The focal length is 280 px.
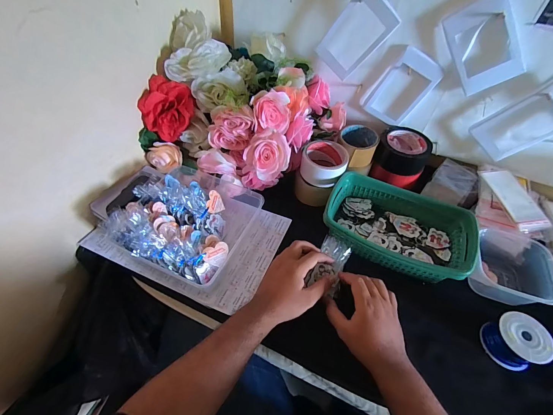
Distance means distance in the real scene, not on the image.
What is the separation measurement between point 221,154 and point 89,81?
22.9 cm

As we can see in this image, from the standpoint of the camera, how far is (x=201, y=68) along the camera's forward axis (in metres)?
0.504

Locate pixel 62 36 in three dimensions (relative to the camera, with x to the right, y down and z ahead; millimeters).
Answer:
(-287, -229, 375)

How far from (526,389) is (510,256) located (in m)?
0.222

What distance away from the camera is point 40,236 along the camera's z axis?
0.454 metres

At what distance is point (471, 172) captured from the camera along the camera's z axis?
23.37 inches

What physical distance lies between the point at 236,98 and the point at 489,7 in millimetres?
420

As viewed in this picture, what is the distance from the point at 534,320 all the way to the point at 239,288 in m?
0.443

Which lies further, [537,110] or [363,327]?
[537,110]

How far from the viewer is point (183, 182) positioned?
1.908ft

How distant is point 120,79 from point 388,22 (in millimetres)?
469

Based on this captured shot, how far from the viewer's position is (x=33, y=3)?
33.3cm

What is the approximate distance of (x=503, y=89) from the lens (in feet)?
1.666

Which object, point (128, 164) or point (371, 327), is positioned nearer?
point (371, 327)

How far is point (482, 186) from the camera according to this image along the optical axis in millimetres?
561

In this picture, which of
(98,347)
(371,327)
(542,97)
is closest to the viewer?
(371,327)

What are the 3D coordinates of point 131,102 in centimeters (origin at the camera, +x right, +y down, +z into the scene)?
(-26.2, -18.9, 50.5)

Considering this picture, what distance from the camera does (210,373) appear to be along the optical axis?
347 millimetres

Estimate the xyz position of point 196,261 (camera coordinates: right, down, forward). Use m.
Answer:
(-0.126, 0.085, 0.444)

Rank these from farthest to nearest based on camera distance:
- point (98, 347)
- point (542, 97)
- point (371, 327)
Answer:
point (98, 347) → point (542, 97) → point (371, 327)

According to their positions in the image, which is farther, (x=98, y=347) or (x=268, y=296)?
(x=98, y=347)

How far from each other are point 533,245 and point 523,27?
1.176 feet

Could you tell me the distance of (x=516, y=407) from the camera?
0.388 m
